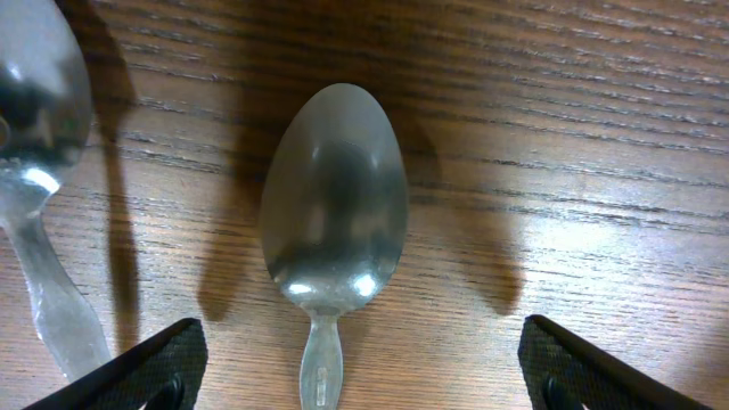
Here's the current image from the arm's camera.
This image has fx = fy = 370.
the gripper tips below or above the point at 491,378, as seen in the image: Above.
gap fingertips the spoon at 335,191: 4.5 centimetres.
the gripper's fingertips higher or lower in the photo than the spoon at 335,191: Lower.
